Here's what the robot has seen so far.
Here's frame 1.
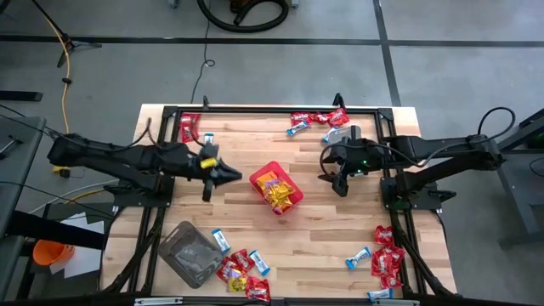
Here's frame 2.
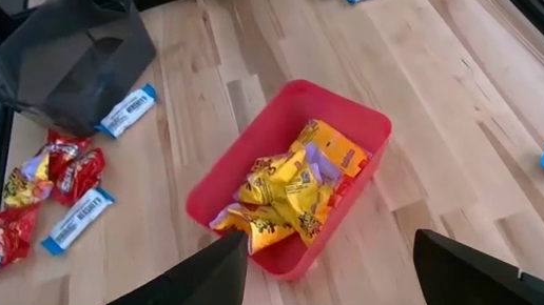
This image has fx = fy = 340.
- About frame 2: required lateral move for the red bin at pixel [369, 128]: Right.
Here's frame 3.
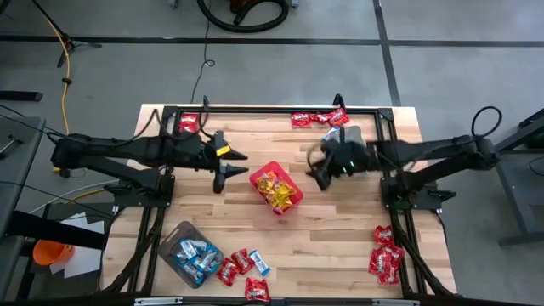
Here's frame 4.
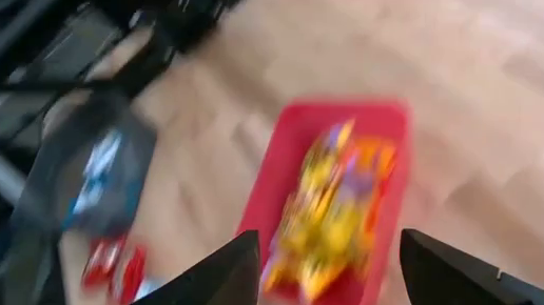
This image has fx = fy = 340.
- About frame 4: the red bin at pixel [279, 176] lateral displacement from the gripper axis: Left 34 millimeters.
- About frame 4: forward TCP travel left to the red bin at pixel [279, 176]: 229 millimeters.
